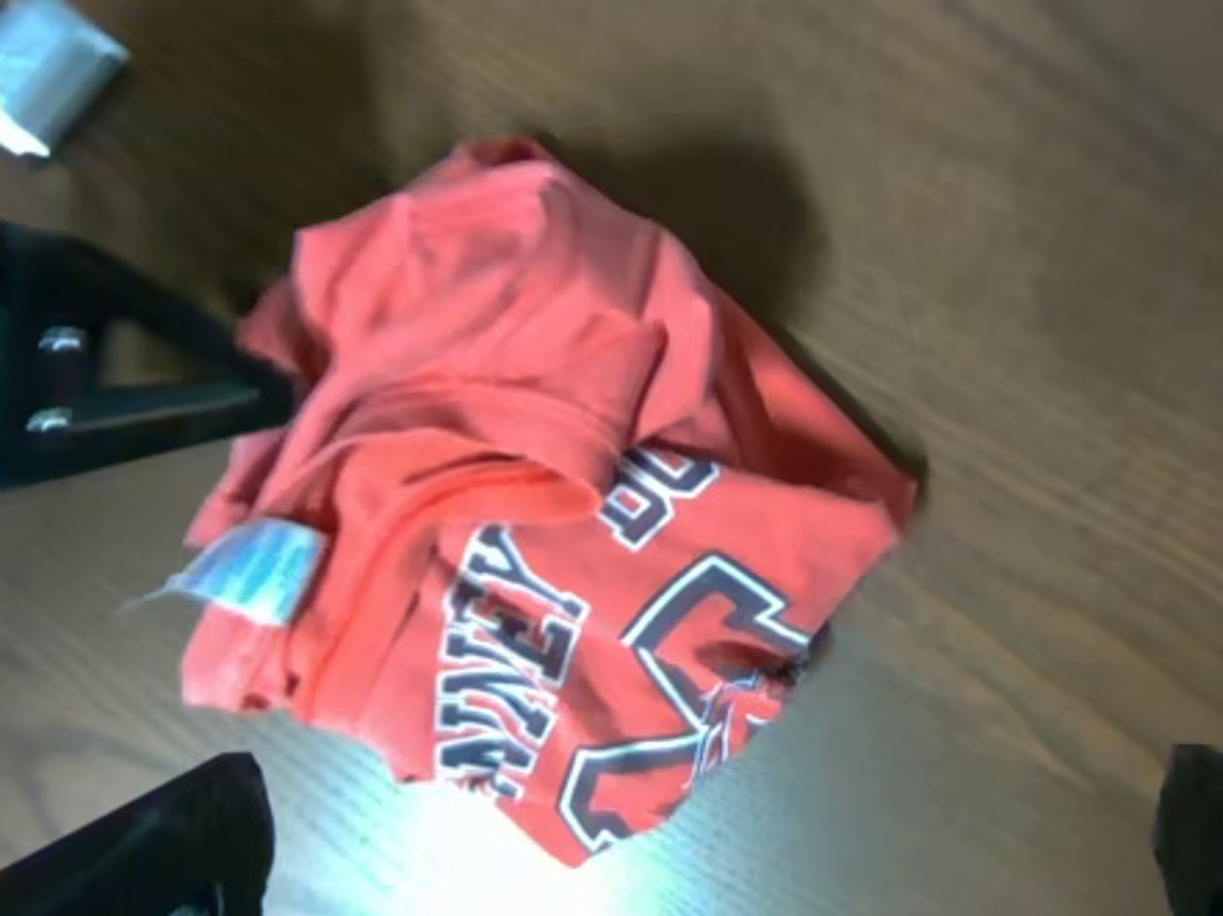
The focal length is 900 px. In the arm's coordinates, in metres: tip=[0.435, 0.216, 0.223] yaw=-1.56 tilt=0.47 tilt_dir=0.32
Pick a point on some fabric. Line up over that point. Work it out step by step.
Fabric: pixel (599, 499)
Spot straight below the gripper: (800, 613)
Error right in the image ≈ -0.058 m
Error up in the image ≈ 0.036 m
Image right, in the arm's axes = (cos(yaw), sin(yaw)) = (cos(-1.56), sin(-1.56)) = (0.011, -1.000)
Image up, in the arm's axes = (-sin(yaw), cos(yaw)) = (1.000, 0.011)
Move = error right × image right + error up × image up = -0.058 × (0.011, -1.000) + 0.036 × (1.000, 0.011) = (0.035, 0.058) m
Goal = tip + move = (0.435, 0.216) + (0.035, 0.058) = (0.470, 0.274) m
Length of the move = √(0.035² + 0.058²) = 0.068 m
Lined up to begin with (within 0.02 m)? 0.068 ≥ 0.02, so no
